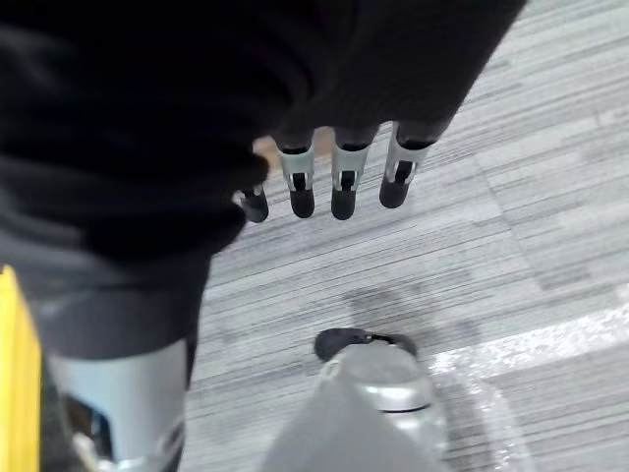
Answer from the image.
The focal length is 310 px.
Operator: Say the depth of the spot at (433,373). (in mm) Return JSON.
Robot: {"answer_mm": 531}
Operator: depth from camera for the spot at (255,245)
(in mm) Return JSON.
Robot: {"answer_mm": 673}
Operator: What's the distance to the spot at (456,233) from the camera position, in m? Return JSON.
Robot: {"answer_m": 0.580}
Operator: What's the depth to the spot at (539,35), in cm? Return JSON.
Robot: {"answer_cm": 64.2}
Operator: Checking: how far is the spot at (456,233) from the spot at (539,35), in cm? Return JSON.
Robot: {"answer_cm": 47.3}
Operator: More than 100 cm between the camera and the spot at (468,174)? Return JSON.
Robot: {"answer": false}
